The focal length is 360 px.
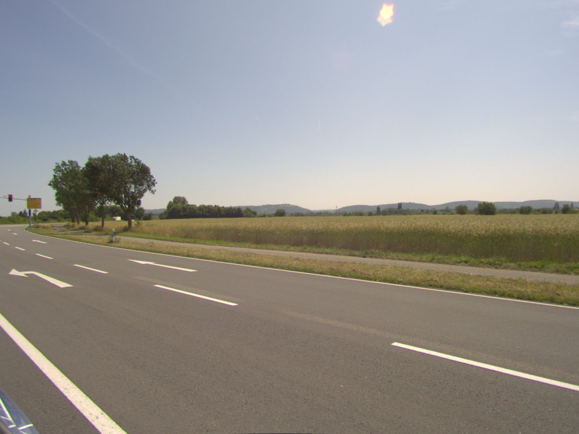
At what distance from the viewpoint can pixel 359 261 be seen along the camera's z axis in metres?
14.3

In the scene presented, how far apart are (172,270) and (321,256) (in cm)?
761

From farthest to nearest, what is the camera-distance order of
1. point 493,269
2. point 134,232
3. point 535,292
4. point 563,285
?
point 134,232, point 493,269, point 563,285, point 535,292

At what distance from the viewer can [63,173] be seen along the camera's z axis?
213 feet

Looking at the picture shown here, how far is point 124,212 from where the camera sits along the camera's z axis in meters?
43.1

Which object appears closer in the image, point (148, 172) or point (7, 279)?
point (7, 279)

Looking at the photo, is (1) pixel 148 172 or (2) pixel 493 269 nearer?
(2) pixel 493 269

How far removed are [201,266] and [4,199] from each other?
242 feet

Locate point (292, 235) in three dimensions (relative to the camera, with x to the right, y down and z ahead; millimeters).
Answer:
(174, 1080, 21694)

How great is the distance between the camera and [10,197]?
66488 mm

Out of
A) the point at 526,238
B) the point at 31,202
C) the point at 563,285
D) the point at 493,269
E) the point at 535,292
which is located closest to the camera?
the point at 535,292

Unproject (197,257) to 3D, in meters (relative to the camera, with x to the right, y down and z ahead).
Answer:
(-3.87, 1.68, 15.17)

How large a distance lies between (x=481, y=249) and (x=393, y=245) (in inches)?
146

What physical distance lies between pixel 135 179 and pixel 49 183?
158ft

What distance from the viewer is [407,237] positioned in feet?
54.4

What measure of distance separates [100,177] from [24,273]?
35279 mm

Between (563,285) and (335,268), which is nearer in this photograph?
(563,285)

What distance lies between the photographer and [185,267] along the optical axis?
477 inches

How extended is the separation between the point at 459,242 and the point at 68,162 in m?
69.3

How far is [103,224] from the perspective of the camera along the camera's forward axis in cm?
5465

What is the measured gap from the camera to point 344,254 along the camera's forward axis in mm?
16572

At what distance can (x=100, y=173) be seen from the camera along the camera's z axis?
4053cm

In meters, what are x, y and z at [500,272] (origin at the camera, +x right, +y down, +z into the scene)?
(6.43, 1.65, 11.17)
